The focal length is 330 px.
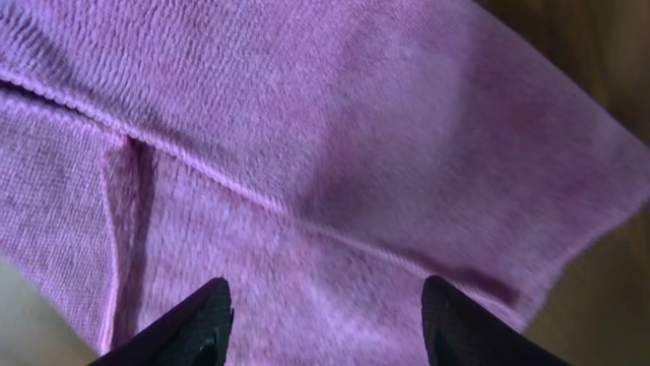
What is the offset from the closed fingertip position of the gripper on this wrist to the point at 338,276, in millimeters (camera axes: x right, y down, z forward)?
(8, 11, 64)

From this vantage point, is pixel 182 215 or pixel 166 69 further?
pixel 182 215

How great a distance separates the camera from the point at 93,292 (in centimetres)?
14.4

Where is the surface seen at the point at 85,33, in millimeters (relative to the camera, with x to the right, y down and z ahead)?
(-78, -49, 108)

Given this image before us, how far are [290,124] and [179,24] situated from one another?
1.98 inches

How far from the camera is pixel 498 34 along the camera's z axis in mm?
128

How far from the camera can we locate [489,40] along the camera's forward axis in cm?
12.8

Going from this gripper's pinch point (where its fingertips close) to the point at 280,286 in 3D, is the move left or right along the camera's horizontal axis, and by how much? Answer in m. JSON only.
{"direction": "left", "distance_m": 0.019}

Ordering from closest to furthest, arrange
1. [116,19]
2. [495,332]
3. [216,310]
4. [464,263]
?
[495,332], [216,310], [116,19], [464,263]

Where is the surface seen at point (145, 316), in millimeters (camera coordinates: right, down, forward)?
(-82, 63, 153)

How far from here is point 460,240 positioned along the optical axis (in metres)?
0.162

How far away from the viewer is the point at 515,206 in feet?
0.524

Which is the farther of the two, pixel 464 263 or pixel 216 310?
pixel 464 263

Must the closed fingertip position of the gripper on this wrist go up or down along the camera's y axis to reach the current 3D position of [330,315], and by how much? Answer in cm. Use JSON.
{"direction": "down", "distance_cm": 3.4}

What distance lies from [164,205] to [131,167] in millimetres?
19

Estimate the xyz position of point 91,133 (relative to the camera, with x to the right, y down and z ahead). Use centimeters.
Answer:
(-8.4, -1.7, 12.0)

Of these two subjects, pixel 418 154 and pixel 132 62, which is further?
pixel 418 154

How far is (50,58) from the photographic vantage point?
10.9cm

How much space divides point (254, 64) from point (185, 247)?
8.2cm

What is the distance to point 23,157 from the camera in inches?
4.71

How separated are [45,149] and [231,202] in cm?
6.9

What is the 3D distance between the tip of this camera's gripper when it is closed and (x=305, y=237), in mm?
54

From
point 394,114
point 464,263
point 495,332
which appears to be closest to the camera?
point 495,332

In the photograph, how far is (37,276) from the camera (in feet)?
0.451

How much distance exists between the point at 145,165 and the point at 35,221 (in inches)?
1.99

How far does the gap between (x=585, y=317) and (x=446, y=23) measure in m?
0.196

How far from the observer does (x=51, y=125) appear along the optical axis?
117 mm
